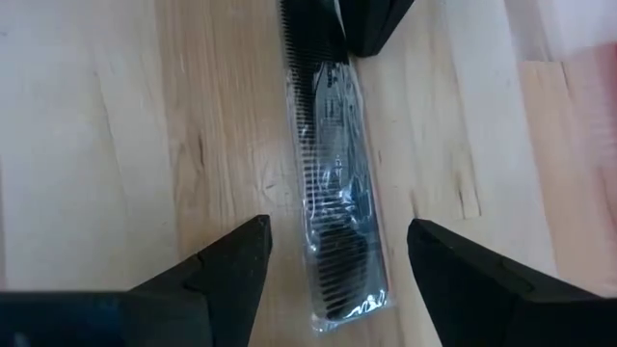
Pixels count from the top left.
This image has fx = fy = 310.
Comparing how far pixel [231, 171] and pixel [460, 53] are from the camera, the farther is pixel [460, 53].
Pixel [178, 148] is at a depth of 4 inches.
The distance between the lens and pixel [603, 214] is 7 inches.
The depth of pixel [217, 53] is 4 inches.
